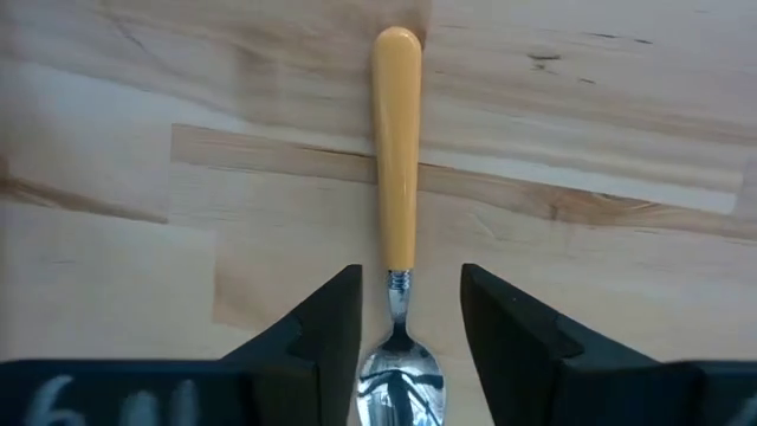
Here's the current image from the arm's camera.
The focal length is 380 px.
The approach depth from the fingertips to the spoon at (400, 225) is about 2.4 in.
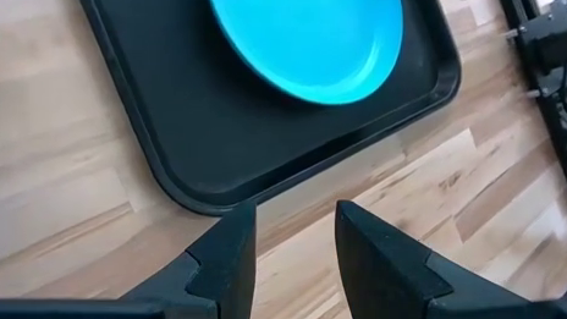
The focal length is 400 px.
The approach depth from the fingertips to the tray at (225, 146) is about 10.4 in.
